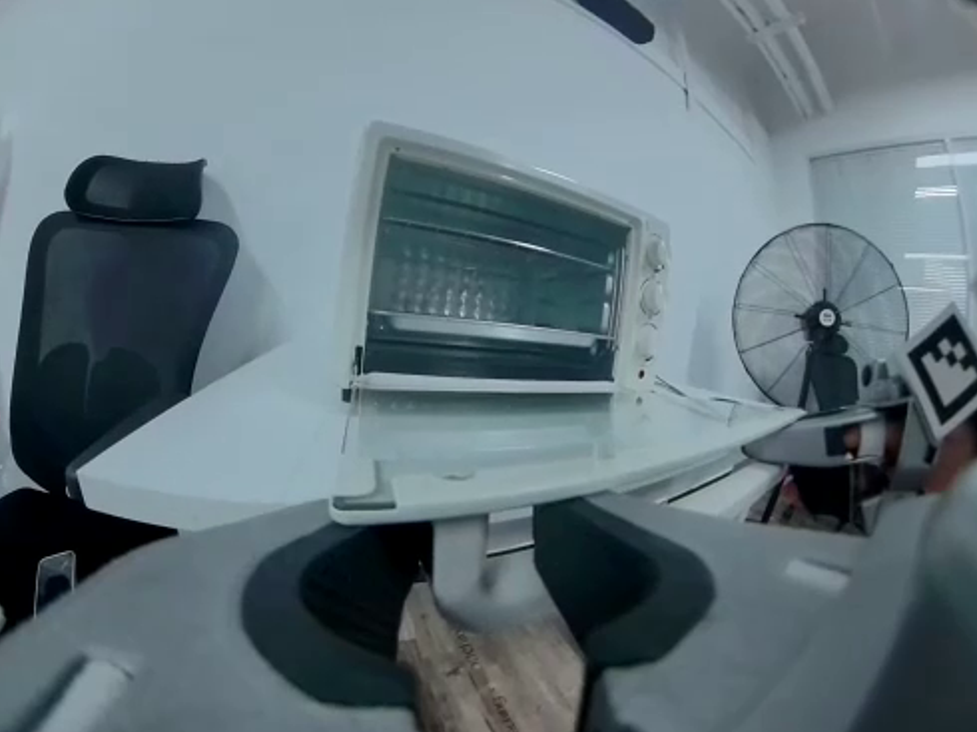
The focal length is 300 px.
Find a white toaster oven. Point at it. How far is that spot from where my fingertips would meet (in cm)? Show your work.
Where the fingertips would meet: pixel (496, 476), depth ≈ 11.0 cm
White toaster oven: pixel (489, 274), depth ≈ 33.6 cm
Forward = object depth − fingertip depth = 33.6 − 11.0 = 22.6 cm
Right of the fingertips ≈ 0.8 cm
Down from the fingertips ≈ -12.6 cm
Distance = √(forward² + right² + down²) = √(22.6² + 0.8² + (-12.6)²) = 25.9 cm
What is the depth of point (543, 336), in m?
0.343
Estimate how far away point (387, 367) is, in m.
0.281
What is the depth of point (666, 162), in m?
1.032
